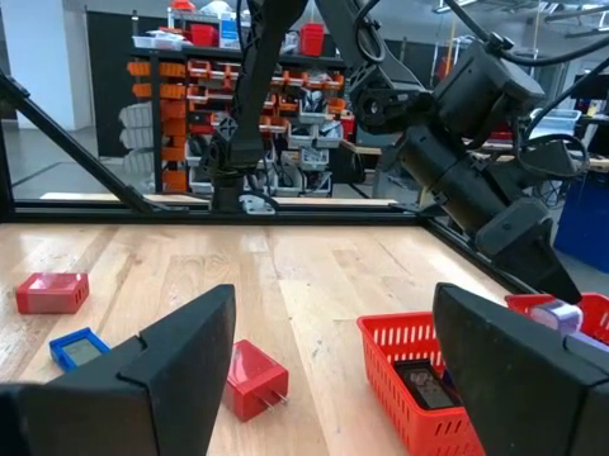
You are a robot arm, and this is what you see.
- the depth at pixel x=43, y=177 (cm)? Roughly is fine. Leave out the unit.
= 340
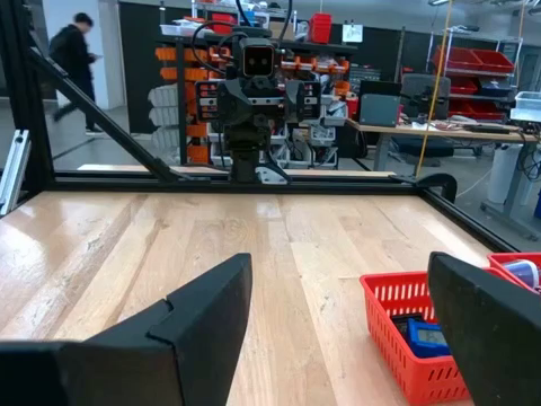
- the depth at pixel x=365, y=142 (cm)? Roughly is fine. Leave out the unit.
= 344
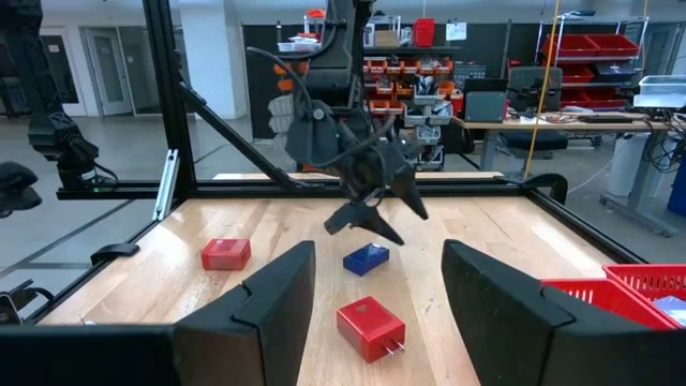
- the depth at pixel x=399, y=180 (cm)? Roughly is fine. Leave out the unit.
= 49
